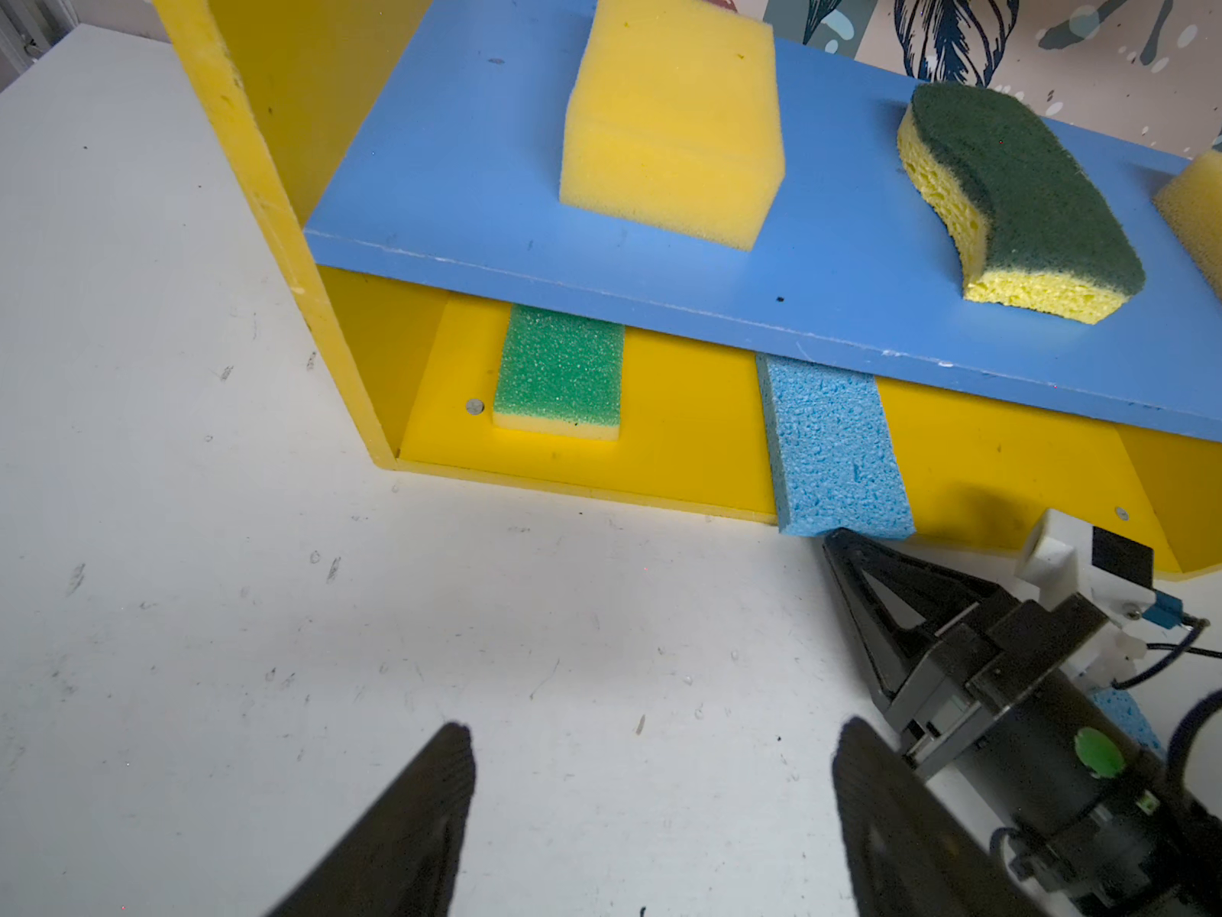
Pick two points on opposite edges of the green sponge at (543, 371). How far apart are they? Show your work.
Real size ≈ 6.5 cm
Endpoints: (501, 364), (621, 385)
Size in the image = sqrt((621 - 501)^2 + (385 - 364)^2) = 122 px
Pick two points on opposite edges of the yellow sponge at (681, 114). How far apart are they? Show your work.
Real size ≈ 6.8 cm
Endpoints: (575, 87), (781, 140)
Size in the image = sqrt((781 - 575)^2 + (140 - 87)^2) = 213 px
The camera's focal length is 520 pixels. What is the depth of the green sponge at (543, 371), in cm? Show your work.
Depth = focal length * real size / size in the image = 520 * 6.5 / 122 = 27.7 cm
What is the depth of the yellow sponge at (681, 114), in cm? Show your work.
Depth = focal length * real size / size in the image = 520 * 6.8 / 213 = 16.6 cm
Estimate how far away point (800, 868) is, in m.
0.225
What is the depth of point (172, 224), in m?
0.314
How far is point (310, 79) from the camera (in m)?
0.143
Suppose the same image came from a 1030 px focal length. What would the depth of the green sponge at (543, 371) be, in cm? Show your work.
Depth = focal length * real size / size in the image = 1030 * 6.5 / 122 = 54.9 cm
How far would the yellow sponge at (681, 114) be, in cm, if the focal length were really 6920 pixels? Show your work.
Depth = focal length * real size / size in the image = 6920 * 6.8 / 213 = 220.9 cm
